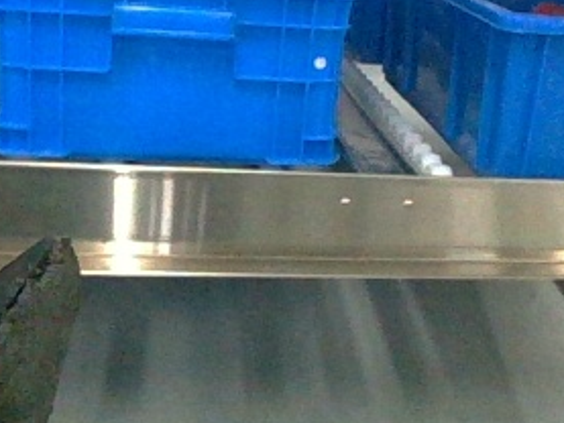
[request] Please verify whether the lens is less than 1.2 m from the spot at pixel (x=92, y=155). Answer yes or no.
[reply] Yes
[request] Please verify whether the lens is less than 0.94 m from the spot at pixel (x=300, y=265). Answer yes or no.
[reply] Yes
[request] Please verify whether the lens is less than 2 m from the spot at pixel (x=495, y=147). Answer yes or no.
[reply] Yes
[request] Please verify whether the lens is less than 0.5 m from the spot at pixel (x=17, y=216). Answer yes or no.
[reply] No
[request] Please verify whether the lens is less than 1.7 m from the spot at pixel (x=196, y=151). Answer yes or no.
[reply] Yes
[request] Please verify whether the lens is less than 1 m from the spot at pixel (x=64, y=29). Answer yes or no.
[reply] Yes
